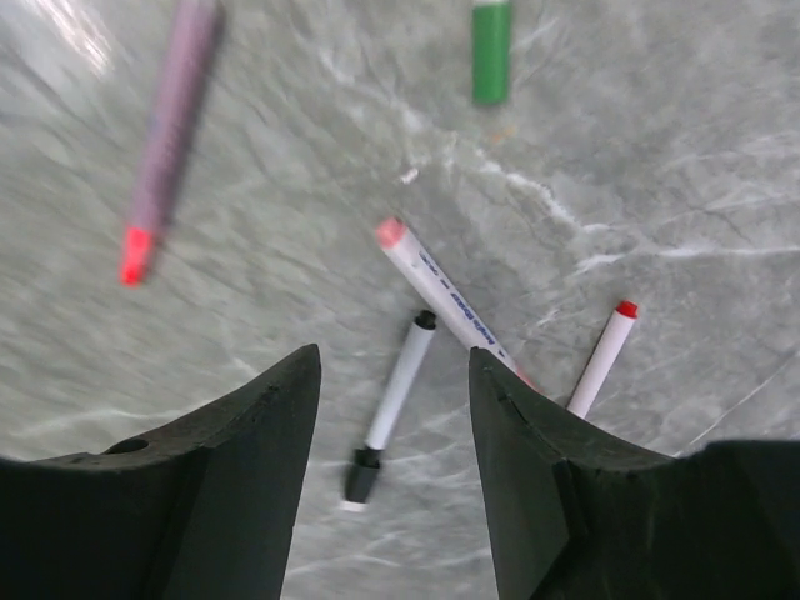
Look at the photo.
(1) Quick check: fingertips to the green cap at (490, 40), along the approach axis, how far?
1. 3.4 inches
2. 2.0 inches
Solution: 1
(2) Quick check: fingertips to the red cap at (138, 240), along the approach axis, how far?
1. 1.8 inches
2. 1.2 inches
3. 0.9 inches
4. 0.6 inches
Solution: 1
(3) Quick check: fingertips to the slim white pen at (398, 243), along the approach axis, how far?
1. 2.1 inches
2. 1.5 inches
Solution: 1
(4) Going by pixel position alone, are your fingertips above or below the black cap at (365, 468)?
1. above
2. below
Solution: 1
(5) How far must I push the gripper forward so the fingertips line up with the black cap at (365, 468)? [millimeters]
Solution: 5 millimeters
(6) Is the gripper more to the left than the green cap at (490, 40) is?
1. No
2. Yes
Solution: 2
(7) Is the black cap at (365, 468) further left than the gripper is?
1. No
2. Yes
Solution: 2
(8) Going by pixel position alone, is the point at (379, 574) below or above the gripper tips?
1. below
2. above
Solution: 1
